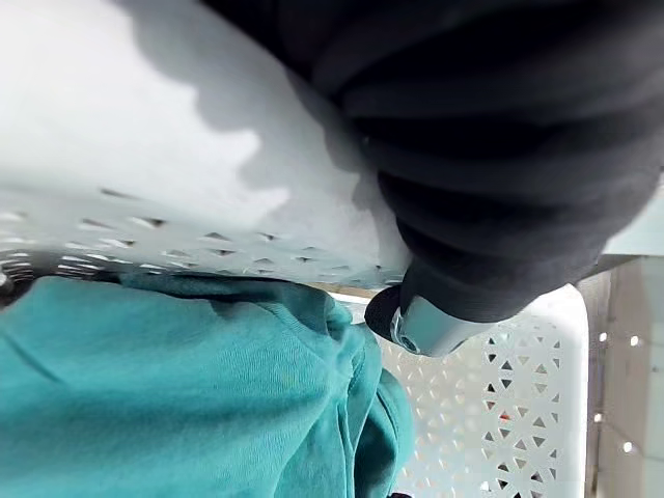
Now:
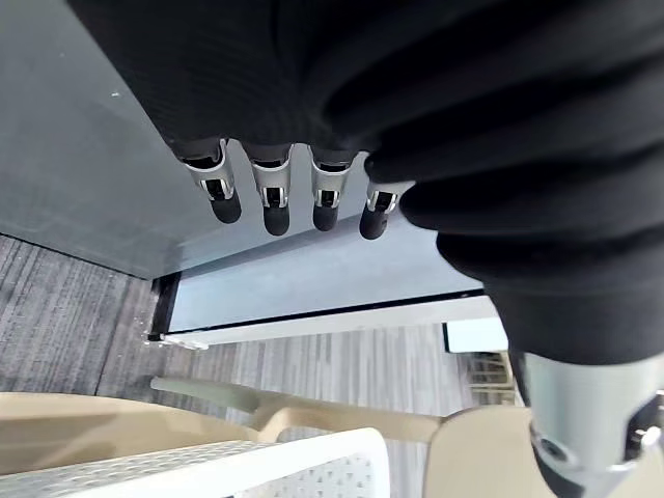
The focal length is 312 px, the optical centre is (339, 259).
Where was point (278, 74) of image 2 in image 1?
moved
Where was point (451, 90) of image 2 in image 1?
on the gripper
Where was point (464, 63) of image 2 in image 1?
on the gripper
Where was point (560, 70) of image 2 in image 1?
on the gripper
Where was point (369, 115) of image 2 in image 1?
on the gripper
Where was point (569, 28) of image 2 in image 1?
on the gripper
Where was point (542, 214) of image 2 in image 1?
on the gripper
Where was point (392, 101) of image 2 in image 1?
on the gripper
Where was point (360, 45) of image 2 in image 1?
on the gripper
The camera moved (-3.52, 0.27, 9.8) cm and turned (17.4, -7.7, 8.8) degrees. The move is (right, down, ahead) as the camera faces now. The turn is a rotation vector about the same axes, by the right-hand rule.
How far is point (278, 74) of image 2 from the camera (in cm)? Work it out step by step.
Match in image 1: it moved, so can't triangulate
Depth ≈ 6.0 cm
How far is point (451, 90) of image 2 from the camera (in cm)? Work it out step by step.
Match in image 1: it moves with the camera, so can't triangulate
Depth ≈ 4.8 cm
